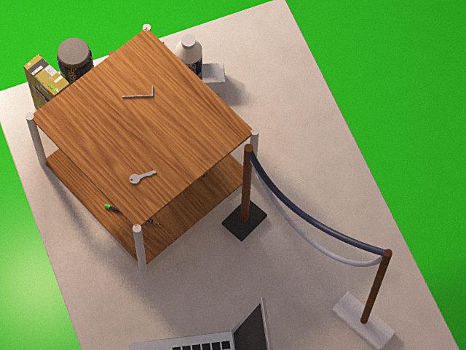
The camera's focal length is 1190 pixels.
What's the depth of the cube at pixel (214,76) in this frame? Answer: about 250 centimetres
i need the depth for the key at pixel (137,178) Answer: about 222 centimetres
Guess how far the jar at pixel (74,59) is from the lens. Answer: about 243 centimetres
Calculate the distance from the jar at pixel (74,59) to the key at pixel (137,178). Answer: about 35 centimetres
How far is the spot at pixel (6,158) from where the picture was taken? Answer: about 338 centimetres
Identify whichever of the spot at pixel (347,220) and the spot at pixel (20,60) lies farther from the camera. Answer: the spot at pixel (20,60)
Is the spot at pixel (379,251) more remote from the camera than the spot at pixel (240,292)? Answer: no
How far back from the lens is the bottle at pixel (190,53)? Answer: about 246 centimetres
